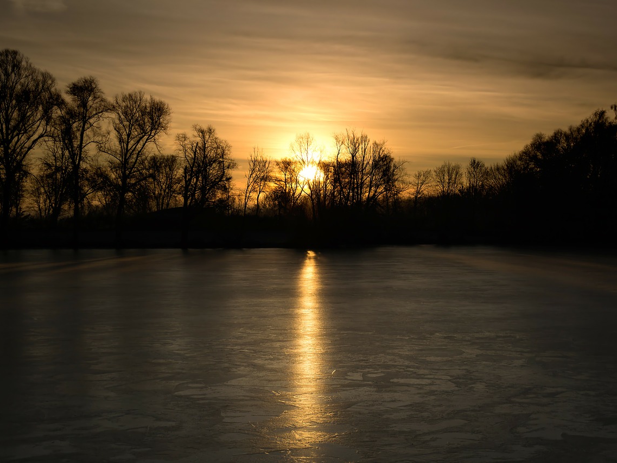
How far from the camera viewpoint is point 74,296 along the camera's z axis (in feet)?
46.8

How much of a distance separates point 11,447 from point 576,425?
13.3 feet

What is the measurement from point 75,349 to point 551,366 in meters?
5.60

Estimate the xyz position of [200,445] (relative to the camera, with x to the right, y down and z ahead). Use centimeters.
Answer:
(-74, 146, 446)

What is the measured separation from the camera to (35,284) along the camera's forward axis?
17384 mm

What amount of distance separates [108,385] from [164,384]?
0.52 m

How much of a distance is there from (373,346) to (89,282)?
11.8 m

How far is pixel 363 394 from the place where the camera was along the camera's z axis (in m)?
5.78

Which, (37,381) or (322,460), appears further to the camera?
(37,381)

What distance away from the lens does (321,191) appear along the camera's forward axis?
53864 millimetres

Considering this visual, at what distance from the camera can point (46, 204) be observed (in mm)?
74110

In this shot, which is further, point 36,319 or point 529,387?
point 36,319

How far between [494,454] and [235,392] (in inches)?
98.6

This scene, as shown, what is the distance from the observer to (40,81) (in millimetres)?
42067

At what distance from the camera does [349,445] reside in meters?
4.40

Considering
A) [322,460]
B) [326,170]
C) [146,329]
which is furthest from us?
[326,170]

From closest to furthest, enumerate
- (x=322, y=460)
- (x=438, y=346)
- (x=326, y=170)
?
(x=322, y=460) < (x=438, y=346) < (x=326, y=170)

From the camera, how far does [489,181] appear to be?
78615 mm

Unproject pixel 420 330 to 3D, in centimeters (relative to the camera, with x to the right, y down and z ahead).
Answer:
(164, 144, 948)

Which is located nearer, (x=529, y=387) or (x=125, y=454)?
(x=125, y=454)

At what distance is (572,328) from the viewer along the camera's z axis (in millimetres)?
9750

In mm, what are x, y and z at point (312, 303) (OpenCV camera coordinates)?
(88, 1428, 12954)

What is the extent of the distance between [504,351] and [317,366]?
244 cm
